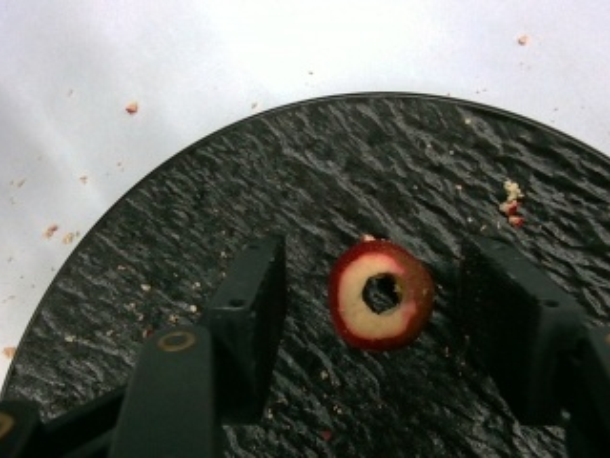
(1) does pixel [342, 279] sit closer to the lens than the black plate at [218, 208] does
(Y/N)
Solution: Y
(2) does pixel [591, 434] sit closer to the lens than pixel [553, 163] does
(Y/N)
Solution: Y
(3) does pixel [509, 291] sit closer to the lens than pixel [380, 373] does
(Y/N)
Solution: Y
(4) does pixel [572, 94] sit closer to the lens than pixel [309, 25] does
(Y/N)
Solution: Y
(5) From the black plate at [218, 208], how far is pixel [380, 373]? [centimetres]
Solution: 6.9 cm
